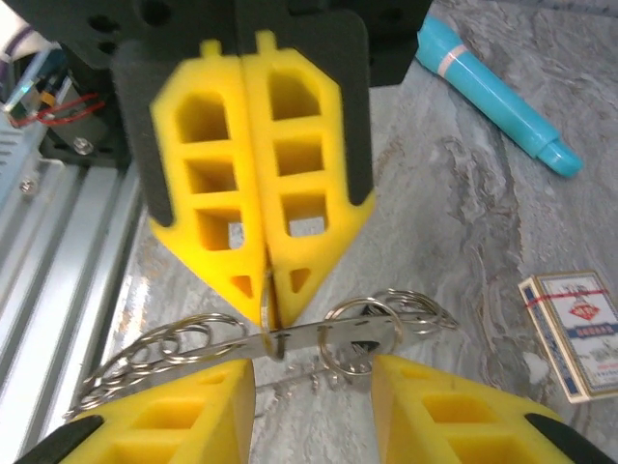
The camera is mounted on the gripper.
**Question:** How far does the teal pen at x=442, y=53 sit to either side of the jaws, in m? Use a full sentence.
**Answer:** The sideways correction needed to align the end effector with the teal pen at x=442, y=53 is 0.143 meters to the right.

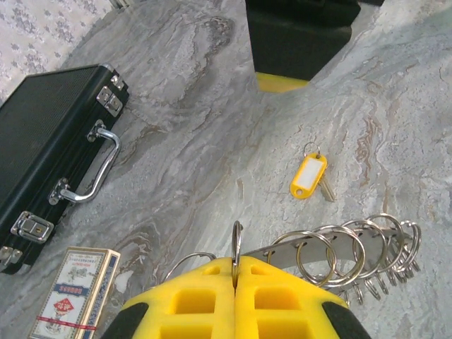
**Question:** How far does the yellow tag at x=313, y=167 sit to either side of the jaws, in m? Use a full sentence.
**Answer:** The sideways correction needed to align the end effector with the yellow tag at x=313, y=167 is 0.075 meters to the right.

